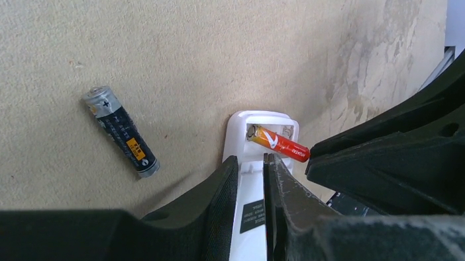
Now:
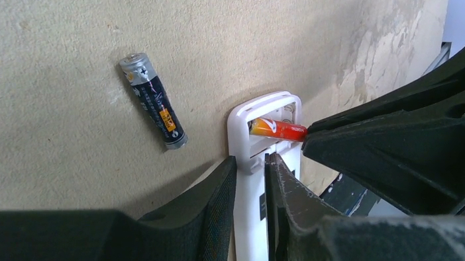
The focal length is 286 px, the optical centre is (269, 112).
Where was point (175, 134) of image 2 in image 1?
[145, 162]
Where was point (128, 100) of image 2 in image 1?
[95, 131]
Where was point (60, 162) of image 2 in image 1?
[25, 198]
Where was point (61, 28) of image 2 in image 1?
[20, 68]
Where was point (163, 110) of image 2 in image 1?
[130, 139]
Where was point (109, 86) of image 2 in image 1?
[74, 120]
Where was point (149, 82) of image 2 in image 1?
[113, 113]
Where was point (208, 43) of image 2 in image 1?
[178, 70]
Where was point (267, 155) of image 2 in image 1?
moved
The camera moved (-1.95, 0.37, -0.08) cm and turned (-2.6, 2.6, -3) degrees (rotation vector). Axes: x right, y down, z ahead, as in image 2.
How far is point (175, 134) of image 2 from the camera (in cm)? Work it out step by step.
In image 1: (145, 162)
Lens distortion: small
Corrected for the turn = (145, 162) rotated by (2.6, -2.6, 3) degrees = (128, 143)
Disparity in x = 128 − 175 = -47 px
Pixels from centre = 128 − 269 = -141 px
Depth = (focal length × move right − pixels from centre × move ahead) / disparity = (286 × (-1.95) − (-141) × (-0.08)) / (-47) = (-557.7 − 11.28) / (-47) = -568.98 / (-47) = 12.1 cm
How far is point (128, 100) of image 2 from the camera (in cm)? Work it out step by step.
In image 1: (95, 131)
Lens distortion: small
Corrected for the turn = (95, 131) rotated by (2.6, -2.6, 3) degrees = (77, 109)
Disparity in x = 77 − 128 = -51 px
Pixels from centre = 77 − 269 = -192 px
Depth = (focal length × move right − pixels from centre × move ahead) / disparity = (286 × (-1.95) − (-192) × (-0.08)) / (-51) = (-557.7 − 15.36) / (-51) = -573.06 / (-51) = 11.2 cm
